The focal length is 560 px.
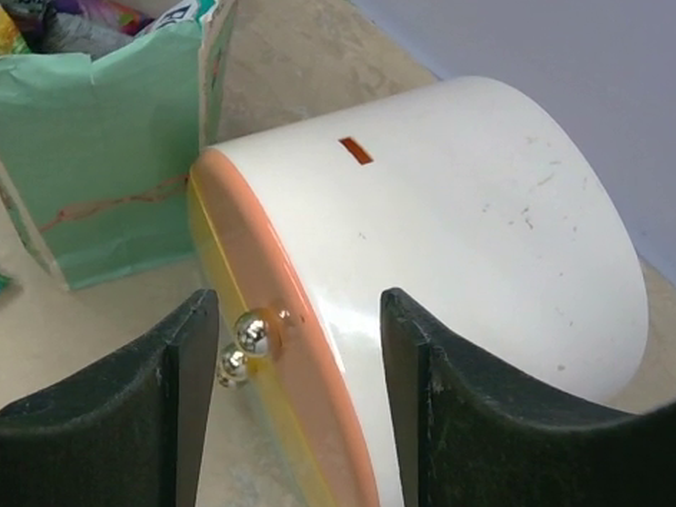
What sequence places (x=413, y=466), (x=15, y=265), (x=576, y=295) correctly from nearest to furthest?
(x=413, y=466), (x=576, y=295), (x=15, y=265)

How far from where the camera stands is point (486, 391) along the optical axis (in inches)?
3.22

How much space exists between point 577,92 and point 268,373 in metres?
0.40

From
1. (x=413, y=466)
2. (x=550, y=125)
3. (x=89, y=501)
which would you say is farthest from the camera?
(x=550, y=125)

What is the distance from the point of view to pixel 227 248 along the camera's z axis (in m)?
0.29

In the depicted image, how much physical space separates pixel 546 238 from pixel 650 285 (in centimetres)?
38.1

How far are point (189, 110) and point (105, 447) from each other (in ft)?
0.83

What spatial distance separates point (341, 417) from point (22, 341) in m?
0.32

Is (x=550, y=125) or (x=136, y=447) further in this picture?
(x=550, y=125)

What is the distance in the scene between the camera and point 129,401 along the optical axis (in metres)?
0.08

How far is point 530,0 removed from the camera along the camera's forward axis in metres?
0.50

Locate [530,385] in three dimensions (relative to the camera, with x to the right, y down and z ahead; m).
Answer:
(0.029, 0.020, 0.087)

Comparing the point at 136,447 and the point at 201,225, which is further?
the point at 201,225

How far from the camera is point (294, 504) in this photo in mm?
434

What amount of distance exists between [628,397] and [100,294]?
47.6 centimetres

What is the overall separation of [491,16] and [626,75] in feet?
0.43

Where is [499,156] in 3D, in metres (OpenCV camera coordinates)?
(0.078, -0.047, 0.277)

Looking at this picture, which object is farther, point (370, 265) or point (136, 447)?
point (370, 265)

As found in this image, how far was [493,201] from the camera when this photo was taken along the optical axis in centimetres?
26.5

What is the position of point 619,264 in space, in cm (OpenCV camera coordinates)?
(13.4, 0.5, 27.6)

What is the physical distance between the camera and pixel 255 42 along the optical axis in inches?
22.29

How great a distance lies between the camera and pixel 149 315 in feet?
1.49

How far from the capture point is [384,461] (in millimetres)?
229
